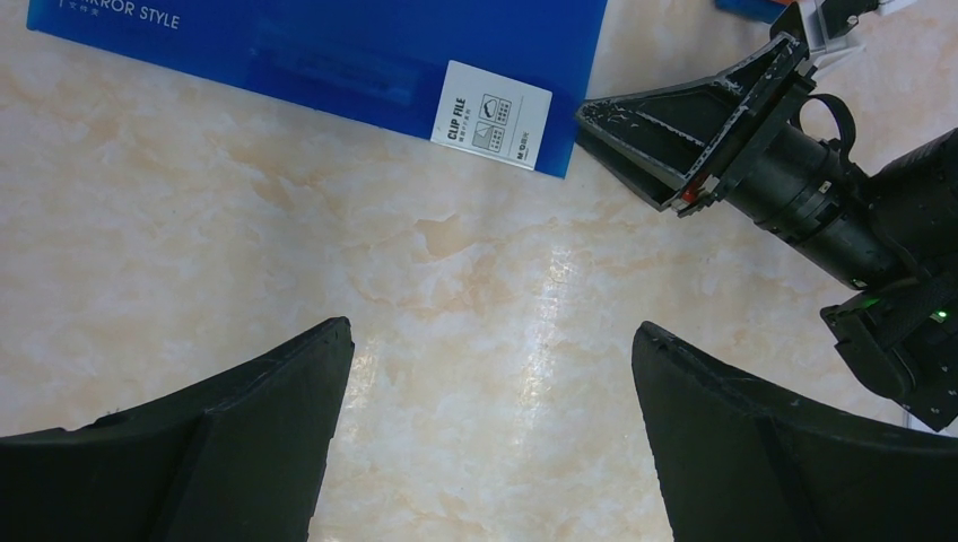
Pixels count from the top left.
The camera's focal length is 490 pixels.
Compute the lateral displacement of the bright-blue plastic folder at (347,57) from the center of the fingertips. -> left by 8.9 centimetres
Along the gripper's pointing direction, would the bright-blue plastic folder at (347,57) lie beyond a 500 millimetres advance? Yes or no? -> no
